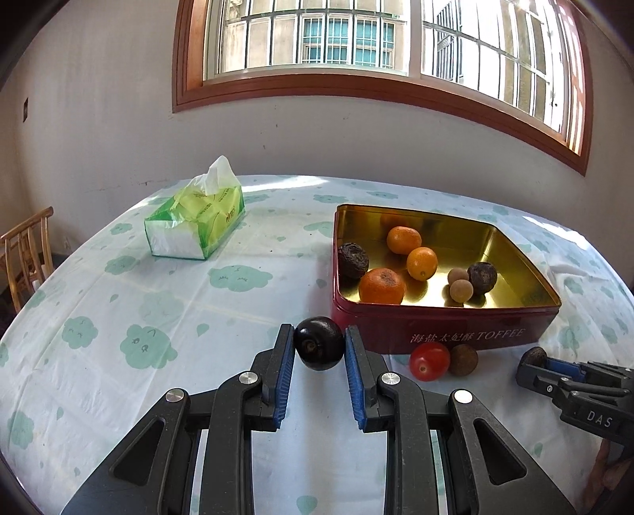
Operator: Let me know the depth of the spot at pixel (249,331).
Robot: ~0.191 m
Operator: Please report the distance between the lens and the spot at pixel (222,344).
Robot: ~0.177 m
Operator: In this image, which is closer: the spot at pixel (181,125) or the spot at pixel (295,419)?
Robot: The spot at pixel (295,419)
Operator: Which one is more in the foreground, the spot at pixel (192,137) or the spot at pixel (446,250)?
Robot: The spot at pixel (446,250)
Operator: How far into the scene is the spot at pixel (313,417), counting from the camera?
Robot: ~0.134 m
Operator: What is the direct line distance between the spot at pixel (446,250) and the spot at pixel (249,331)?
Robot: ~0.275 m
